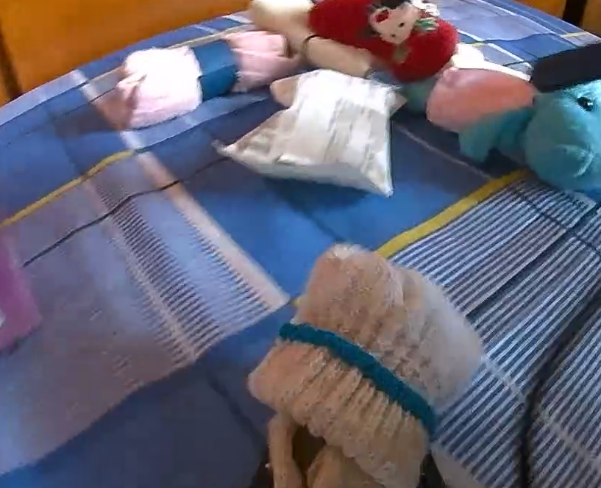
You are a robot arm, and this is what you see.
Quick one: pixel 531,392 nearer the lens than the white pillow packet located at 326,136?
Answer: Yep
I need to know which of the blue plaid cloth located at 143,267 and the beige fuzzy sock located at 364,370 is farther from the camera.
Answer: the blue plaid cloth
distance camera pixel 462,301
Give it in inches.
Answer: Looks like 6.7 inches.
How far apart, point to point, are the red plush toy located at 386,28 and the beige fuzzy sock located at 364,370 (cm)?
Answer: The distance is about 23.5 centimetres.
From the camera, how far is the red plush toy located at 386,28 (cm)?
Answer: It's 26.0 centimetres away.
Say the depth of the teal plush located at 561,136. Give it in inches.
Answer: Roughly 7.7 inches from the viewpoint.
